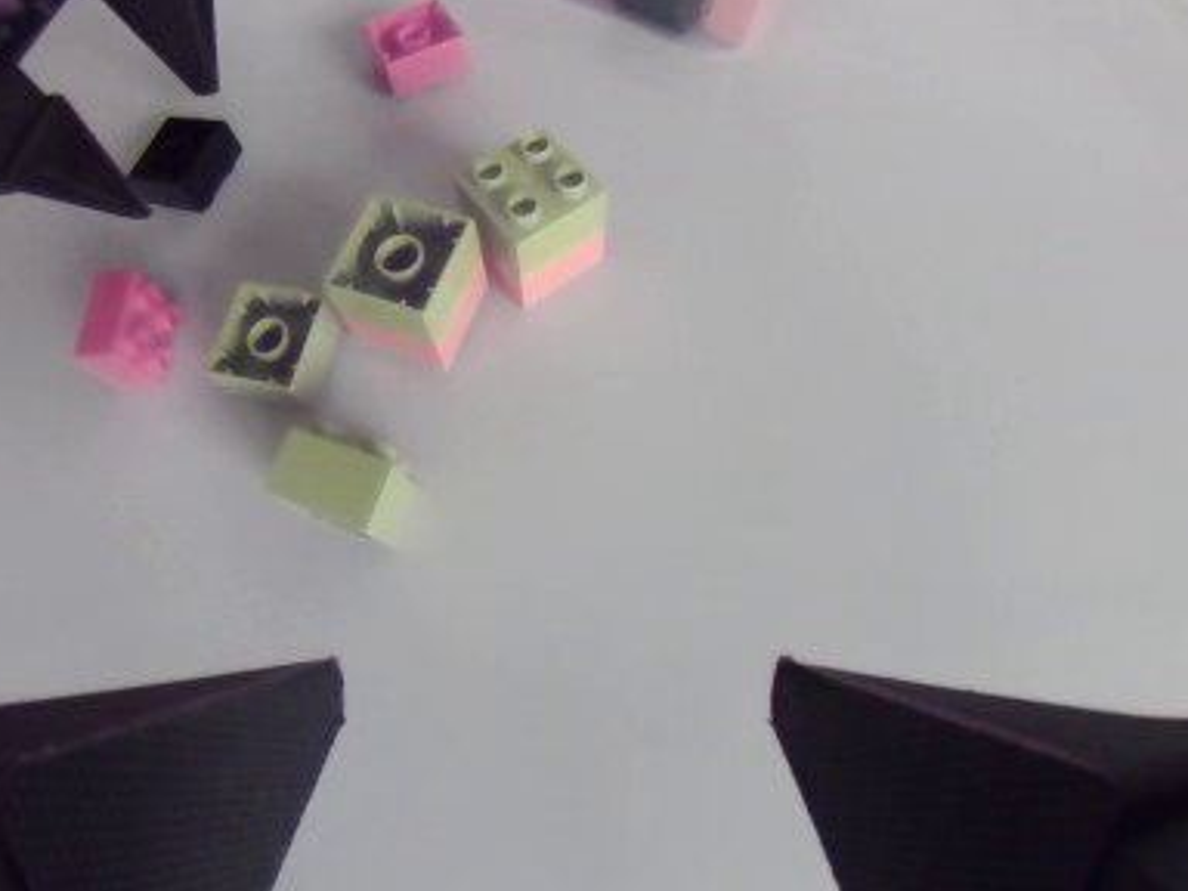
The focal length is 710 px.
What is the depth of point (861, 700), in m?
0.076
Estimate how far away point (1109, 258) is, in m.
0.224
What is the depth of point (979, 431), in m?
0.207
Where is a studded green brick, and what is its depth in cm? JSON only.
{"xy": [273, 348], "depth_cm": 19.6}
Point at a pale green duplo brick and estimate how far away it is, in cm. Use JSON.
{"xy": [341, 484], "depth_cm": 17.3}
